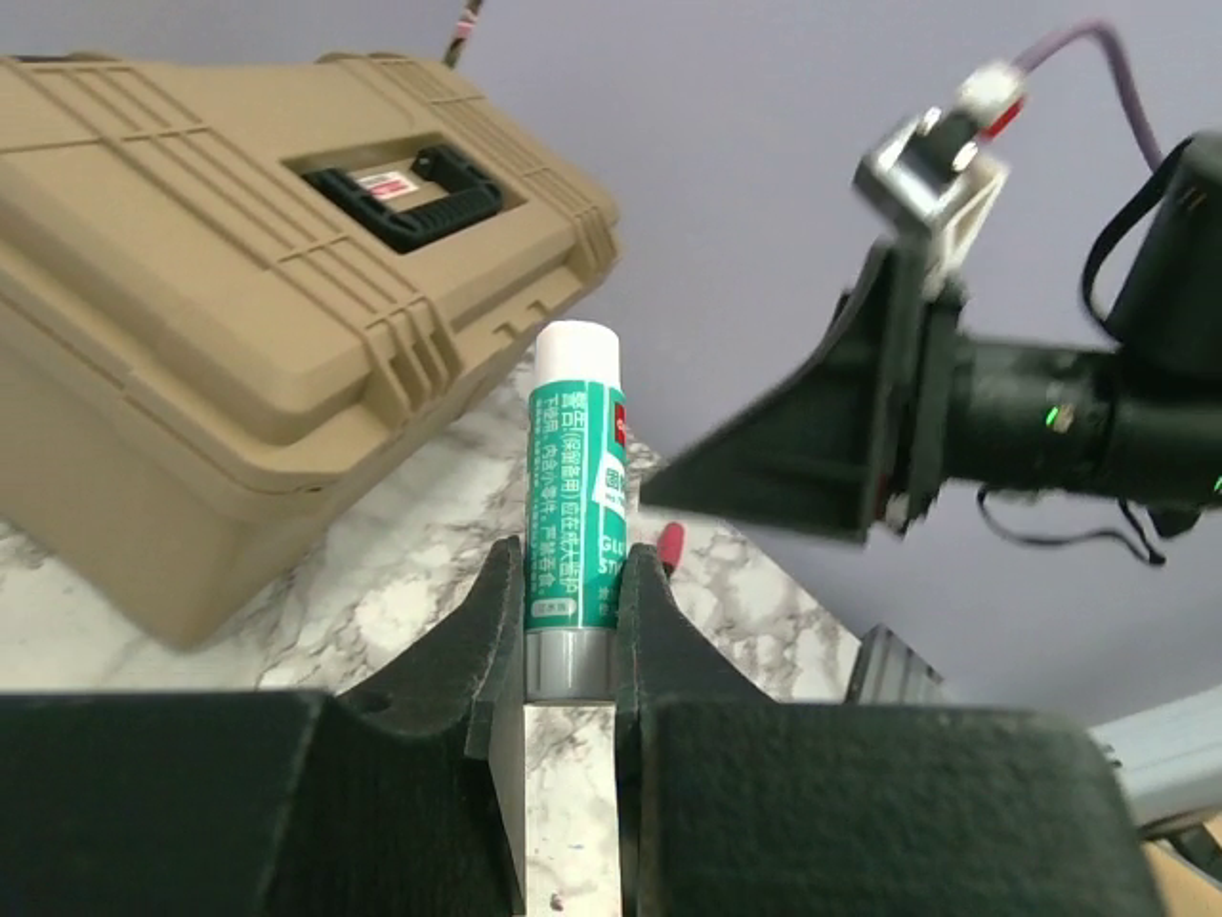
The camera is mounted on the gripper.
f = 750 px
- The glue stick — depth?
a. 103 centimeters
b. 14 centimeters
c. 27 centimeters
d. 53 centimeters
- b
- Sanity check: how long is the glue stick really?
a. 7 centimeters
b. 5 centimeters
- a
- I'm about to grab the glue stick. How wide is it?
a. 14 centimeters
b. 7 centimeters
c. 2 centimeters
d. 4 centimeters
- c
